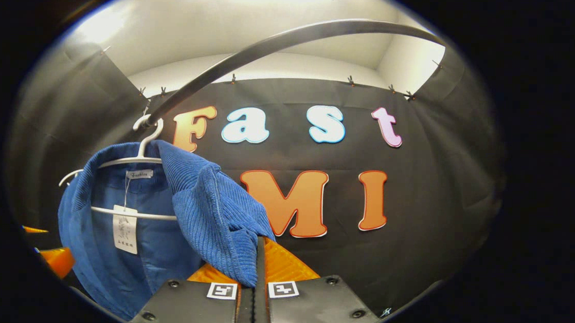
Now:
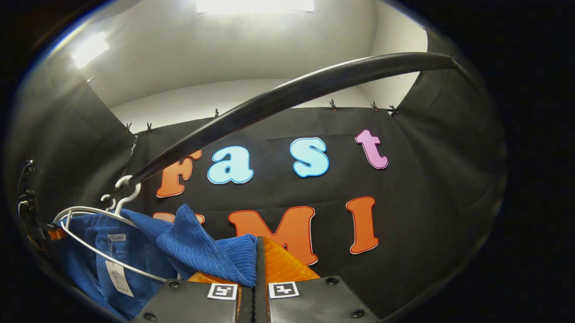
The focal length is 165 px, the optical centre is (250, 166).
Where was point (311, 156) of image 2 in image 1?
[328, 124]
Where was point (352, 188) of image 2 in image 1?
[365, 160]
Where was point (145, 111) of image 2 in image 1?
[161, 78]
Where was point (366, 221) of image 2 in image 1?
[377, 196]
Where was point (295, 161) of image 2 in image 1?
[311, 126]
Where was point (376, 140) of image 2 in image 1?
[392, 119]
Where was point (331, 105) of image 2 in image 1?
[349, 80]
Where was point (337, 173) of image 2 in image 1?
[352, 143]
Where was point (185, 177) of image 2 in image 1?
[198, 136]
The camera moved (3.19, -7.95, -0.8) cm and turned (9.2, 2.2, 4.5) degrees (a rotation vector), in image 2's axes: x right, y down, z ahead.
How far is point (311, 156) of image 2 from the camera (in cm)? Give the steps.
In image 1: (328, 124)
Lens distortion: too large to triangulate
Estimated depth ≈ 70.3 cm
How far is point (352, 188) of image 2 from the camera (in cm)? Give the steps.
In image 1: (365, 160)
Lens distortion: too large to triangulate
Estimated depth ≈ 60.6 cm
